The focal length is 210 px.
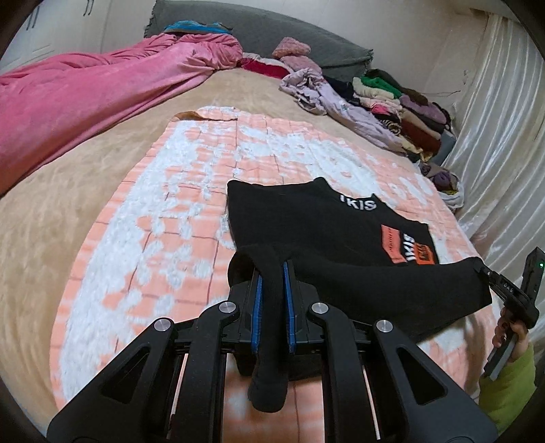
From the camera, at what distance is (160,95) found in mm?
476

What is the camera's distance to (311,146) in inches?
19.33

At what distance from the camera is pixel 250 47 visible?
4.465 ft

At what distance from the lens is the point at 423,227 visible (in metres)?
0.361

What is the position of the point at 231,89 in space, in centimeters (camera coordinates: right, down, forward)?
(-16.4, -52.2, 73.4)

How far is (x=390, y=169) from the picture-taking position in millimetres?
620

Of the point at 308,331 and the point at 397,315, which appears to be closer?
the point at 308,331

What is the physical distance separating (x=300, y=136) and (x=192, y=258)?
0.431 m

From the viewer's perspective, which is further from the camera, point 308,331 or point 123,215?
point 123,215

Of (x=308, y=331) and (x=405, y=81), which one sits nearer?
(x=308, y=331)

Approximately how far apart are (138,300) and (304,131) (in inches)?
21.68

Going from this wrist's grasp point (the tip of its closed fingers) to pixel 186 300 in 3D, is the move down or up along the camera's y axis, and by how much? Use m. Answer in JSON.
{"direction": "down", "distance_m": 0.041}

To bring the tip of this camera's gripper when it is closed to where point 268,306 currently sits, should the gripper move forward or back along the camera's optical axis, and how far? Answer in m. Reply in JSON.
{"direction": "back", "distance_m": 0.033}

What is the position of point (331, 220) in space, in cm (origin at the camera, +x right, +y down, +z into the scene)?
(8.1, 0.4, 28.0)

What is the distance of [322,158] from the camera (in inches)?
18.30

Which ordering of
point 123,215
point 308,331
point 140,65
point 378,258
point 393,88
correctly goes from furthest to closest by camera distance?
1. point 393,88
2. point 140,65
3. point 378,258
4. point 123,215
5. point 308,331

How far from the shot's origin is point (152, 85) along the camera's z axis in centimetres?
42.0

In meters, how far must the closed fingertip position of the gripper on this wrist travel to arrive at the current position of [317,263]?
0.050

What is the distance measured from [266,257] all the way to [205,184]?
0.652ft

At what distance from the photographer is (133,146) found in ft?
1.006

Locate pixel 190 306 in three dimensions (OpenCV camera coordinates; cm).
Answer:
(-7.4, 8.1, 16.8)

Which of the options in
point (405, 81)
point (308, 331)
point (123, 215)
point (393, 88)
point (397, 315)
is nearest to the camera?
point (308, 331)

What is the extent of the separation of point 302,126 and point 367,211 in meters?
0.360

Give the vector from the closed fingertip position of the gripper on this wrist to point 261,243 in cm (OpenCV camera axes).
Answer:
(-1.1, -0.7, 9.4)

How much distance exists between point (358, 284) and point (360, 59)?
2192 millimetres

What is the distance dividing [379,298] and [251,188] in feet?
0.638

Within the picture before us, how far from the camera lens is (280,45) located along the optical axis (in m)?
1.273
